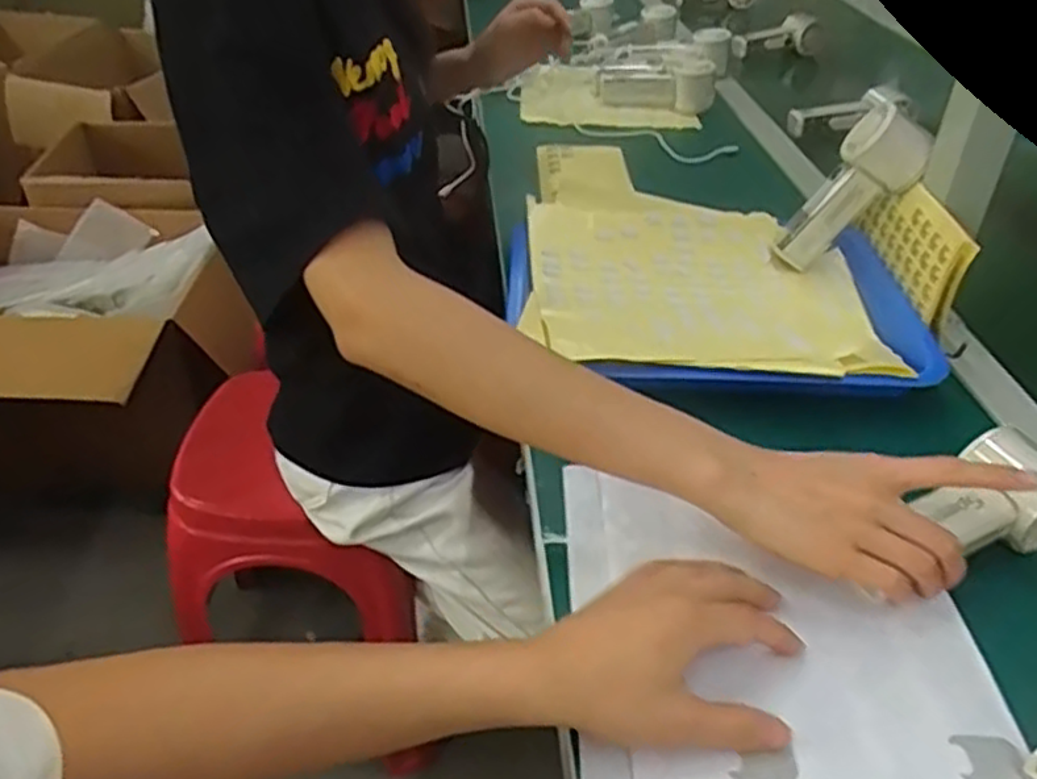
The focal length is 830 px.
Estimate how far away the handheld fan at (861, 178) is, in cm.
72.8
